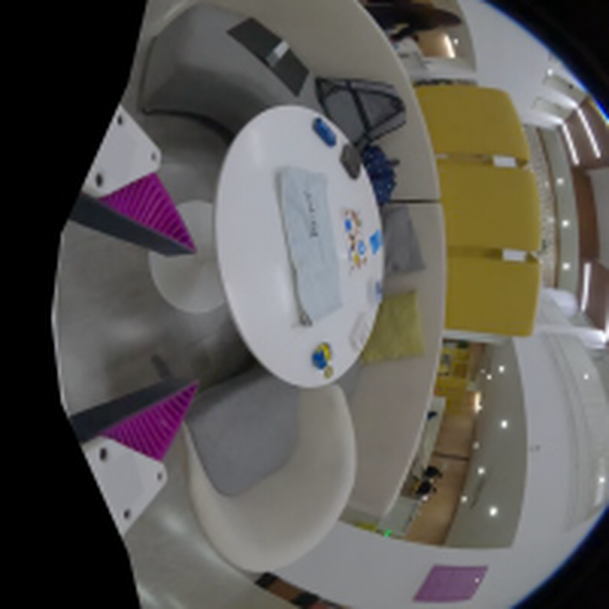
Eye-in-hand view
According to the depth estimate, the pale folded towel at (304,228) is 593mm from the camera.
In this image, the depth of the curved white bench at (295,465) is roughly 932mm.
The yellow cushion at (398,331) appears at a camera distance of 1531mm.
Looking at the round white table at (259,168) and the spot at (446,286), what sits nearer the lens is the round white table at (259,168).
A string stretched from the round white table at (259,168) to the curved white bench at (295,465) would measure 1029mm.
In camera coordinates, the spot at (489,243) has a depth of 1403mm.
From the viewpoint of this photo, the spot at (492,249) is 1523mm away.
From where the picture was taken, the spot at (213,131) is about 1096mm away.
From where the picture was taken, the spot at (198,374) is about 1149mm away.
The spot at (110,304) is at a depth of 797mm.
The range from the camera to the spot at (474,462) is 5966mm.
